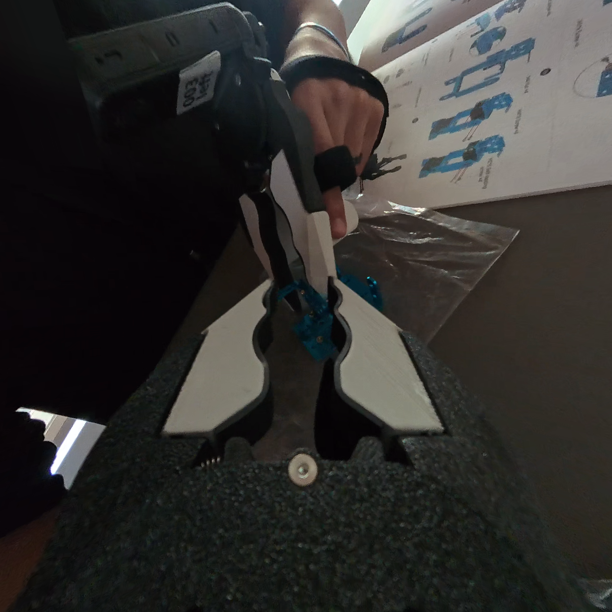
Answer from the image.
Compute the depth difference, the surface at (91, 357) minus the surface at (557, 281). (in inches) Return JSON. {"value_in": 5.6}
The surface at (379, 385) — depth (inches)? Return JSON. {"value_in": 2.9}
Tell me the distance between the camera and the surface at (130, 489). (in inches) Return JSON. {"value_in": 2.0}
What depth would a depth sensor at the camera report for the surface at (233, 277) (inches)? Return JSON. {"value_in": 12.1}
